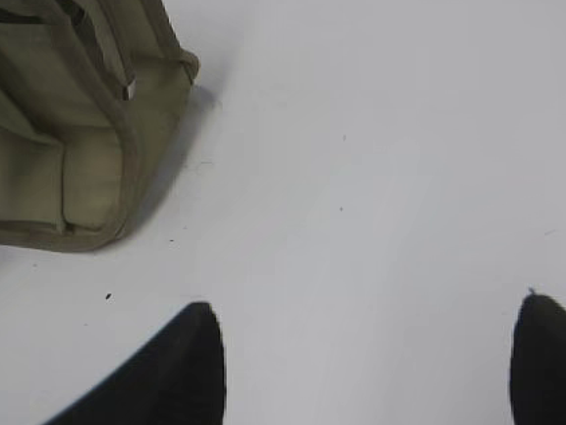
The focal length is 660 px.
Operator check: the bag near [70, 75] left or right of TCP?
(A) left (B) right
A
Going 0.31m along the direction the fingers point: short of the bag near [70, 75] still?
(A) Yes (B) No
B
